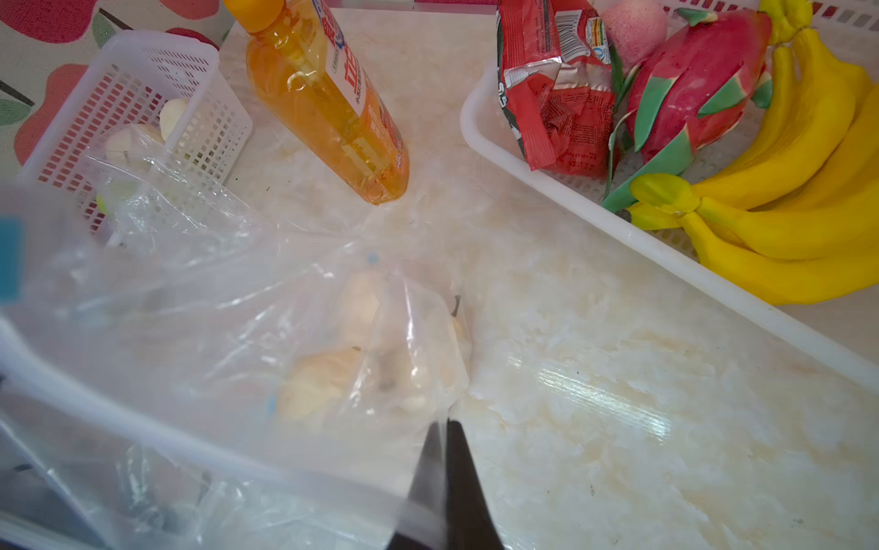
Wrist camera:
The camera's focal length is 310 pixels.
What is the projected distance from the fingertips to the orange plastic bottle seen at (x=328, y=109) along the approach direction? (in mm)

The gripper's remaining advance to be level with the orange plastic bottle seen at (x=328, y=109) is 223 millimetres.

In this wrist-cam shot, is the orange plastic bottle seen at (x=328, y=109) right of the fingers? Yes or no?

No.

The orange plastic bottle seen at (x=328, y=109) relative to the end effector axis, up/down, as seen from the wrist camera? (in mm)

The gripper-frame vertical offset from the gripper line to the orange plastic bottle seen at (x=328, y=109) comes out to 82 millimetres up.

